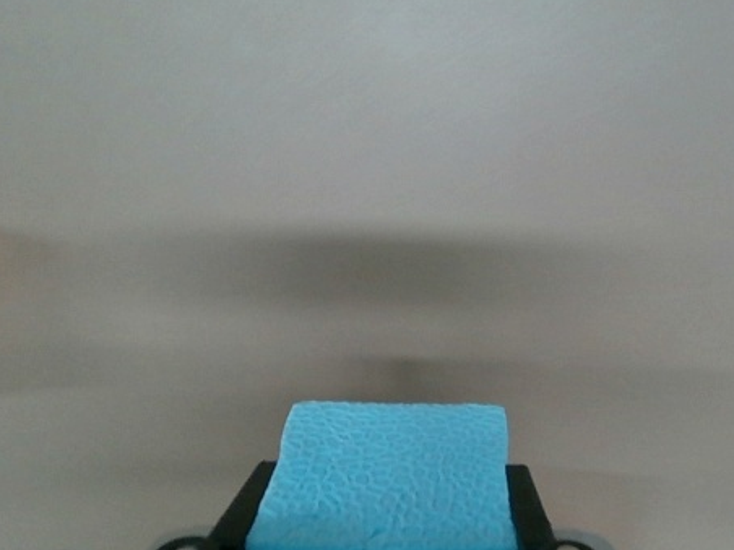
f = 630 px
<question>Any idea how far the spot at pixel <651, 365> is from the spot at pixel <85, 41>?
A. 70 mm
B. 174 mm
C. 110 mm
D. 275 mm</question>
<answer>D. 275 mm</answer>
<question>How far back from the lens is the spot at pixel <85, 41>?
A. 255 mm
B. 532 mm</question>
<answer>A. 255 mm</answer>
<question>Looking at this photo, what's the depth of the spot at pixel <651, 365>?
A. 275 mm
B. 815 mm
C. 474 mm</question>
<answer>A. 275 mm</answer>
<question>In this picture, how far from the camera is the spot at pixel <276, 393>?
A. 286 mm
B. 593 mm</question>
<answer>A. 286 mm</answer>
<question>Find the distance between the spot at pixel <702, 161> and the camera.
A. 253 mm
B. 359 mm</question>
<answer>A. 253 mm</answer>
